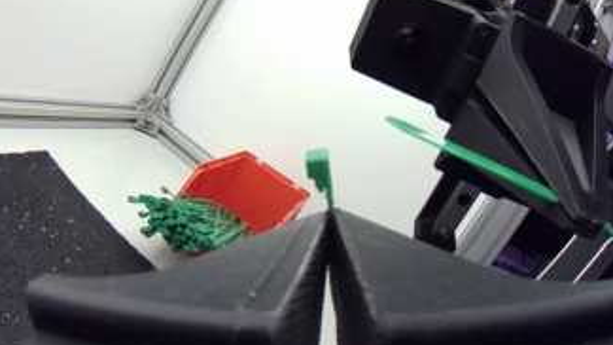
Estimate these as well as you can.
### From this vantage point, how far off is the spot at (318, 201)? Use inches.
33 inches

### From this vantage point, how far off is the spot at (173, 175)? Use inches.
32 inches

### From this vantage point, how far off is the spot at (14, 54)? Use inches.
21 inches

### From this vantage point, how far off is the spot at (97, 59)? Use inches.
28 inches

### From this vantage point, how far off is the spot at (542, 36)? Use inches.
5 inches

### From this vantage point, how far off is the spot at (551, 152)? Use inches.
4 inches

